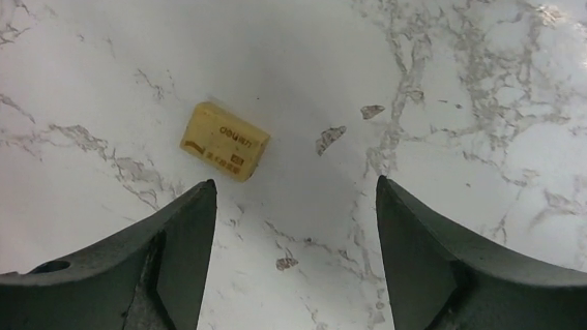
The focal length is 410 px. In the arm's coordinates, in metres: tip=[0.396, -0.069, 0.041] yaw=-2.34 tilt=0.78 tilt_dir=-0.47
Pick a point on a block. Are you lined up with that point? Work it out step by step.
Block: pixel (218, 137)
Where the gripper would land if lowered vertically: (313, 173)
Error right in the image ≈ -0.037 m
Error up in the image ≈ 0.016 m
Image right, in the arm's axes = (cos(yaw), sin(yaw)) = (cos(-2.34), sin(-2.34)) = (-0.696, -0.718)
Image up, in the arm's axes = (-sin(yaw), cos(yaw)) = (0.718, -0.696)
Move = error right * image right + error up * image up = -0.037 * (-0.696, -0.718) + 0.016 * (0.718, -0.696) = (0.037, 0.015) m
New position = tip + move = (0.396, -0.069) + (0.037, 0.015) = (0.433, -0.054) m
Length of the move = sqrt(0.037^2 + 0.015^2) = 0.040 m
Lined up (within 0.02 m)? 0.040 >= 0.02, so no
